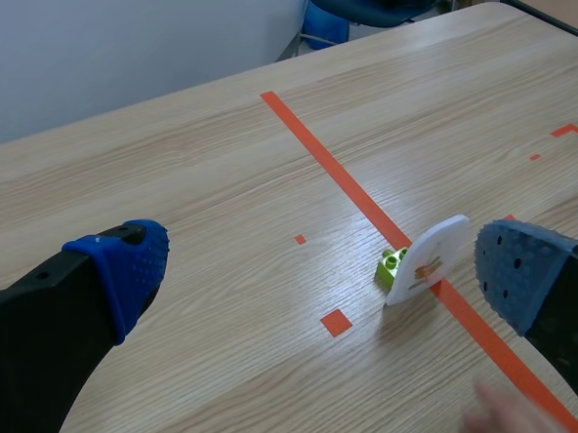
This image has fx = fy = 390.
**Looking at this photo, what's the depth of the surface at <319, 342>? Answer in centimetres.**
31.1 centimeters

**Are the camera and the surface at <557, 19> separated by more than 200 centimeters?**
no

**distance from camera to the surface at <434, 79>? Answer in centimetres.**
54.7 centimeters

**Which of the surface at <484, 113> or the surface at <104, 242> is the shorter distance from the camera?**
the surface at <104, 242>

